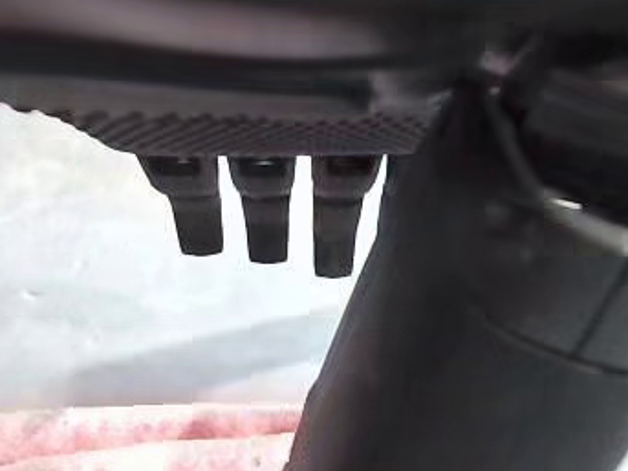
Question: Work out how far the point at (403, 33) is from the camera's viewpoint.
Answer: The point at (403, 33) is at a depth of 2.0 inches.

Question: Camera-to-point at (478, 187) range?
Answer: The picture puts the point at (478, 187) at a depth of 2.1 inches.

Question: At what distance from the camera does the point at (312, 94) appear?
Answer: The distance from the camera to the point at (312, 94) is 2.3 inches.

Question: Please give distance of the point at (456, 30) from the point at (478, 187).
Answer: Straight-line distance, the point at (456, 30) to the point at (478, 187): 0.6 inches.

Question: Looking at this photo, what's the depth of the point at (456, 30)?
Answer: The point at (456, 30) has a depth from the camera of 2.0 inches.

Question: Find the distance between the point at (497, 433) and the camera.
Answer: The distance from the camera to the point at (497, 433) is 2.3 inches.

